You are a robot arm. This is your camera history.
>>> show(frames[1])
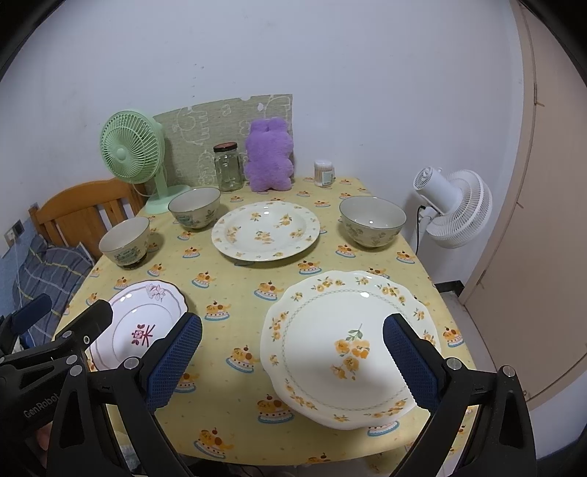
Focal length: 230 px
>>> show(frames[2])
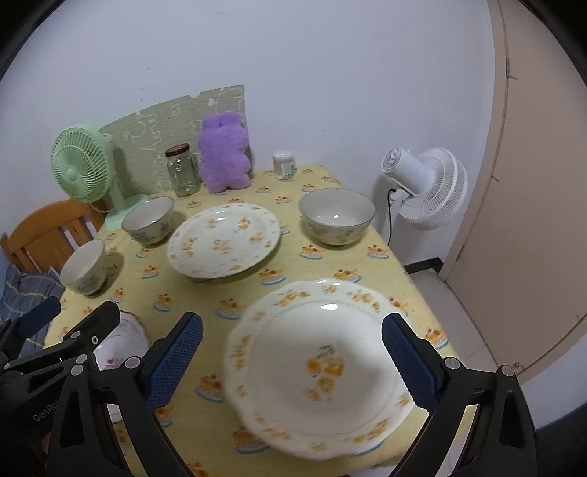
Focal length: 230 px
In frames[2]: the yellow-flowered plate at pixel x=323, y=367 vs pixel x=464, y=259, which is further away It would be pixel x=464, y=259.
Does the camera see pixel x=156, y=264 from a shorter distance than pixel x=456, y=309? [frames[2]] yes
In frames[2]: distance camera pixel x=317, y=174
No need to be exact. 62 cm or so.
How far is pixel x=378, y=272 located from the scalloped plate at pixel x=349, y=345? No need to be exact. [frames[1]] Roughly 15 cm.
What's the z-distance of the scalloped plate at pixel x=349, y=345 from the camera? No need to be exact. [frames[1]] Roughly 25 cm.
